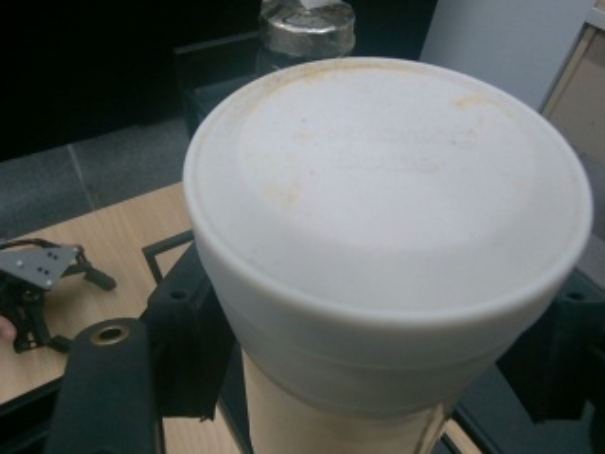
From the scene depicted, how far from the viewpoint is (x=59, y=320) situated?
1.776ft

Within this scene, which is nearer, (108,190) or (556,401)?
(556,401)

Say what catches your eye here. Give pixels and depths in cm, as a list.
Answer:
- white-lidded jar (386, 227): 5.7 cm
- table (121, 227): 64.9 cm

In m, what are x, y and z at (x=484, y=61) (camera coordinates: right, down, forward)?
(0.601, -0.544, 1.322)

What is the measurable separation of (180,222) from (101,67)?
91.0 cm

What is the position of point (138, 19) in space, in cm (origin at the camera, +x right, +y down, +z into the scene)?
(-50.3, -63.9, 128.1)

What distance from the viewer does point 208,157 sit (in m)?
0.065

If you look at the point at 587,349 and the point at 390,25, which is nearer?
the point at 587,349

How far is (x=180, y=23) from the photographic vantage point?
137.0 cm

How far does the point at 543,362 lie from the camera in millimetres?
75

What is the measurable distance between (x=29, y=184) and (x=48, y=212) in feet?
0.663

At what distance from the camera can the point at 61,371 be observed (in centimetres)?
50.0

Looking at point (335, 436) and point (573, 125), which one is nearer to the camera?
point (335, 436)

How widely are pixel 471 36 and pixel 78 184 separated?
153.3cm

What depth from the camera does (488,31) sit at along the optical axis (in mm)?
1265

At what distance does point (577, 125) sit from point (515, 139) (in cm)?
153.7

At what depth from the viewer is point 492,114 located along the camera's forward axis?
0.072 metres

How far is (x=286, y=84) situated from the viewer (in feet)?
0.255
